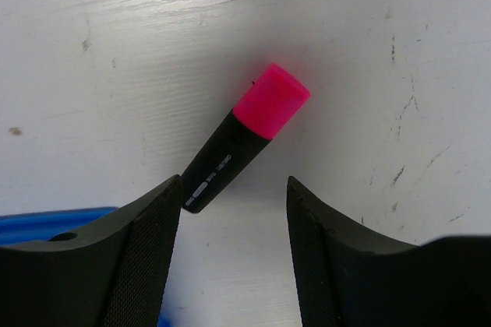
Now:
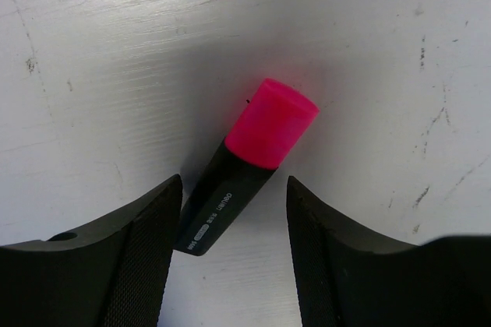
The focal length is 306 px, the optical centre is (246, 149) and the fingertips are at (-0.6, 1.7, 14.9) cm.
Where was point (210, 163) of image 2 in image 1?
[218, 127]
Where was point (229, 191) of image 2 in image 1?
[230, 153]
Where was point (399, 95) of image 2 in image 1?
[375, 83]
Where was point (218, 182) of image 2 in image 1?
[222, 144]
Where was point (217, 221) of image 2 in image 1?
[216, 181]
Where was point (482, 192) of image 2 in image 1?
[450, 175]
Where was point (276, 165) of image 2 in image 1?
[272, 136]
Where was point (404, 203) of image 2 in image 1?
[383, 181]
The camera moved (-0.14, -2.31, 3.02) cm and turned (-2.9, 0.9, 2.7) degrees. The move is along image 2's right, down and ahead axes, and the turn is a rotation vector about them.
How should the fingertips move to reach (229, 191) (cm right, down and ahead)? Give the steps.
In image 1: (230, 153)
Lens distortion: small
With the camera's turn undone = (230, 153) rotated by (2.9, -0.9, -2.7) degrees = (225, 138)
Shift in y = 138 − 191 = -53 px
Pixels from centre = 138 − 149 = -11 px
Depth = (focal length × move down − pixels from centre × move ahead) / shift = (306 × (-2.31) − (-11) × 3.02) / (-53) = (-706.86 − (-33.22)) / (-53) = -673.64 / (-53) = 12.7 cm
Right of the camera = (x − centre x) × depth / focal length = (229 − 246) × 12.7 / 306 = -0.7 cm
Down from the camera = (y − centre y) × depth / focal length = (191 − 149) × 12.7 / 306 = 1.7 cm
From the fingertips = (right, down, depth) − fingertips = (-0.7, 1.7, 12.7) − (-0.6, 1.7, 14.9) = (-0.1, 0.0, -2.2) cm
If I closed now, would that point be between the fingertips? maybe
